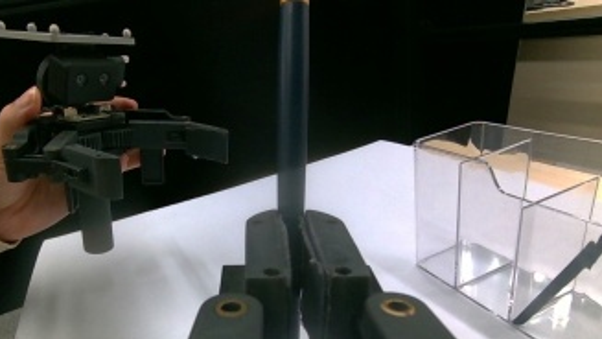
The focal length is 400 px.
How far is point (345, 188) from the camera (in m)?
0.47
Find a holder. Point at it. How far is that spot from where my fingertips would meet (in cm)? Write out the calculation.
Where the fingertips would meet: pixel (289, 243), depth ≈ 11.2 cm
Holder: pixel (486, 170), depth ≈ 22.3 cm
Ahead = object depth - fingertip depth = 22.3 - 11.2 = 11.1 cm
Right of the fingertips ≈ 12.0 cm
Down from the fingertips ≈ -3.5 cm
Distance = sqrt(ahead^2 + right^2 + down^2) = sqrt(11.1^2 + 12.0^2 + (-3.5)^2) = 16.7 cm
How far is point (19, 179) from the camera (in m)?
0.22
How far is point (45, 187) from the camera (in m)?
0.30
